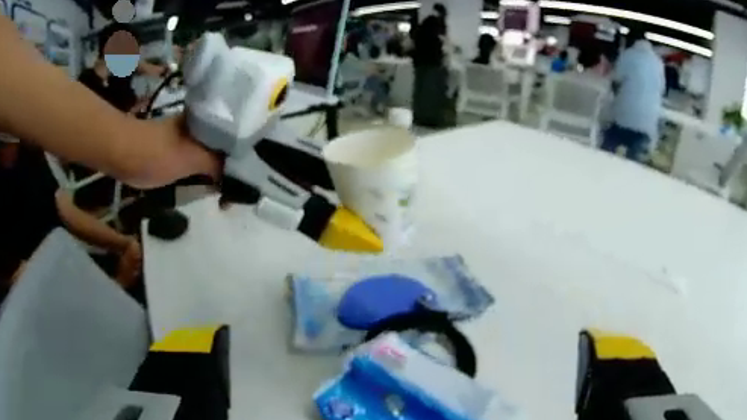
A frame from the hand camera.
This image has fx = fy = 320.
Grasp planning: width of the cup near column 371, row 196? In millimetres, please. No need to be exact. 58 mm
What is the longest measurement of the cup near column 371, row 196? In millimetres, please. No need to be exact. 95 mm
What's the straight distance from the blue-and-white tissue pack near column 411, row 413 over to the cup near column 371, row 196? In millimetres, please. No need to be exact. 171 mm
